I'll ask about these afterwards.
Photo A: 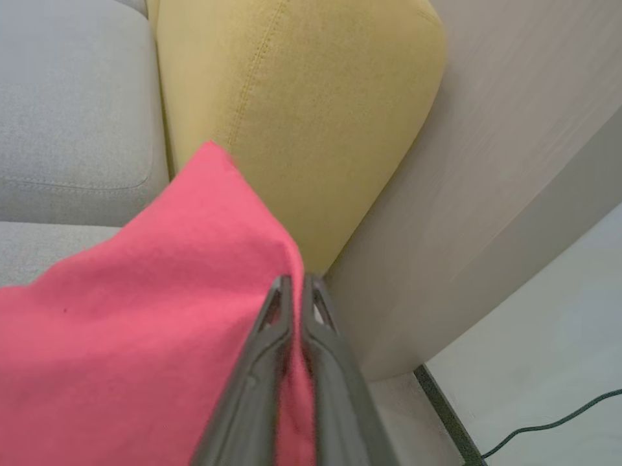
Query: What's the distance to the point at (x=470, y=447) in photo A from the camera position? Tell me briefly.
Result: Around 67.6 cm.
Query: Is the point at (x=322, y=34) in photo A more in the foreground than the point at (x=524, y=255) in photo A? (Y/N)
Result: Y.
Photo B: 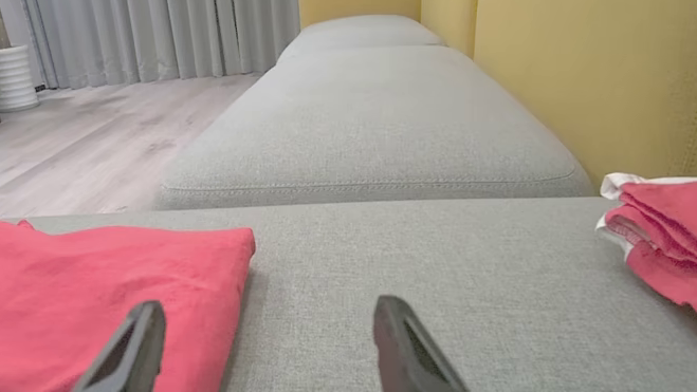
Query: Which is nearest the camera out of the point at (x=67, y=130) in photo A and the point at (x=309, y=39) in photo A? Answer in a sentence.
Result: The point at (x=309, y=39) in photo A is nearer the lens.
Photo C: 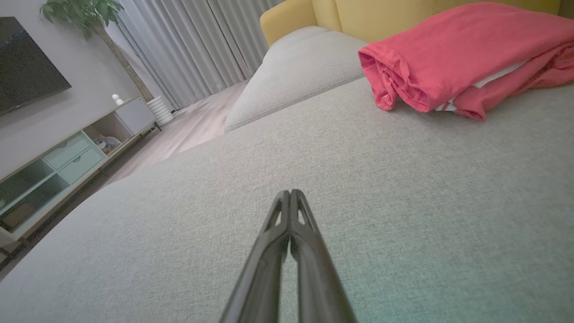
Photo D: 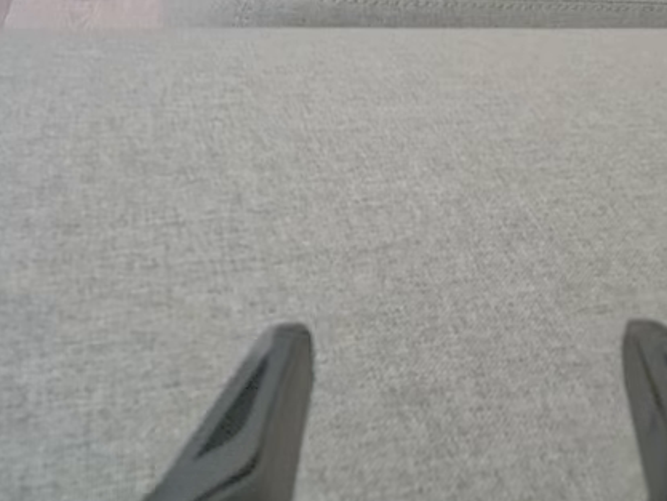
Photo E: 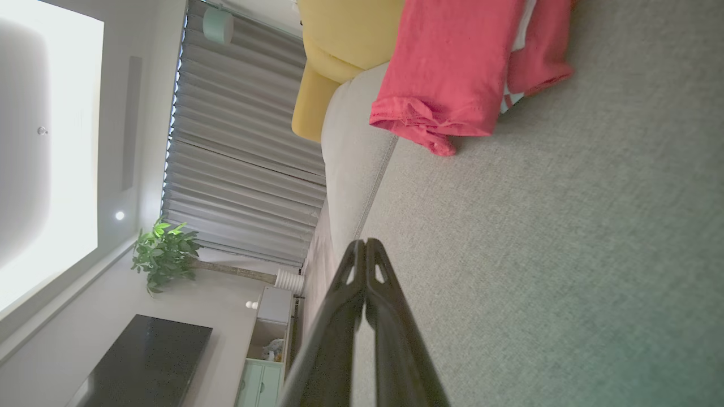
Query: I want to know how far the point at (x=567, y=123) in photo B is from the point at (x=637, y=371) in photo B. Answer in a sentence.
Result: It comes to 66.4 cm.
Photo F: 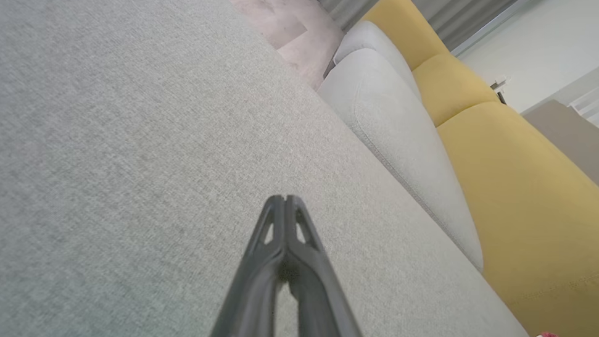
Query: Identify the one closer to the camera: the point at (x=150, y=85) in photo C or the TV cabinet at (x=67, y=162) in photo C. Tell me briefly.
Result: The TV cabinet at (x=67, y=162) in photo C.
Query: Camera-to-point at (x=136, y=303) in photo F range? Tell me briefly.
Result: Maybe 11.7 cm.
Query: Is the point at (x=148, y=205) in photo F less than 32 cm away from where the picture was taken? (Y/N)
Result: Y.
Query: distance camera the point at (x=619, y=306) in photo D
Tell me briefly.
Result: About 16.0 cm from the camera.
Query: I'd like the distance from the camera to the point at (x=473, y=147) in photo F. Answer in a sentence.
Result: The depth is 130.8 cm.
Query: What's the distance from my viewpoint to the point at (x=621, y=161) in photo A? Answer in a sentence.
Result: Its depth is about 41.5 cm.
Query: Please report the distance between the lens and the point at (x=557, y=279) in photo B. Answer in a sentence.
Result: Its depth is about 32.4 cm.
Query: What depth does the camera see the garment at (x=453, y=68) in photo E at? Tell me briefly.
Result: Around 18.1 cm.
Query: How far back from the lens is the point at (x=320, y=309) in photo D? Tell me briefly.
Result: Estimated at 15.9 cm.
